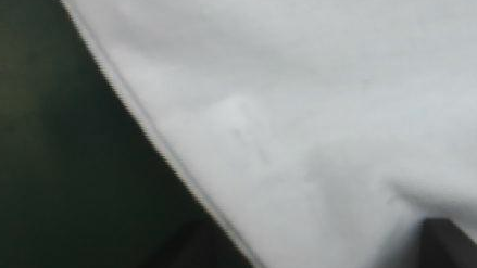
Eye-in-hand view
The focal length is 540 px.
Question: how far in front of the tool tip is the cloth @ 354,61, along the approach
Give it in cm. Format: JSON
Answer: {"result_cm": 1.3}

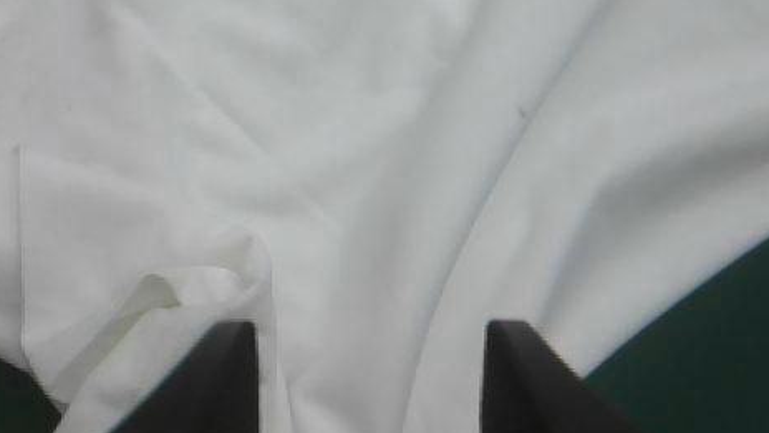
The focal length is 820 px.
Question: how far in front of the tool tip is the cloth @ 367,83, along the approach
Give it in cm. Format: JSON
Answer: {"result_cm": 20.7}

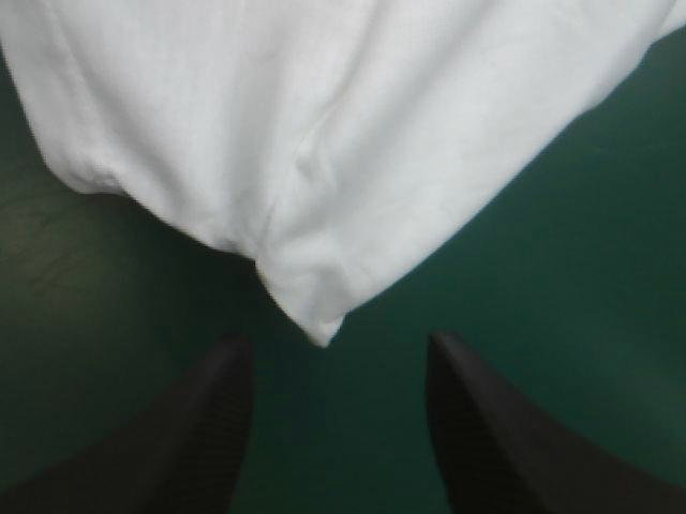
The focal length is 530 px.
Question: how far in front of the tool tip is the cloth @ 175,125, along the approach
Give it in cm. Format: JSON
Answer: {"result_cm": 4.8}

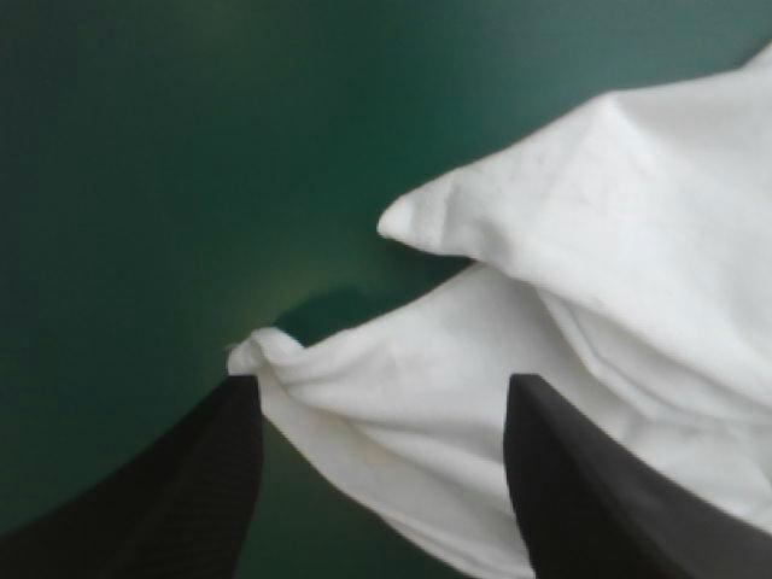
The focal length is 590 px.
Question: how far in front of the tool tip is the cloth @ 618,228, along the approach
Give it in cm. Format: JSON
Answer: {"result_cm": 4.3}

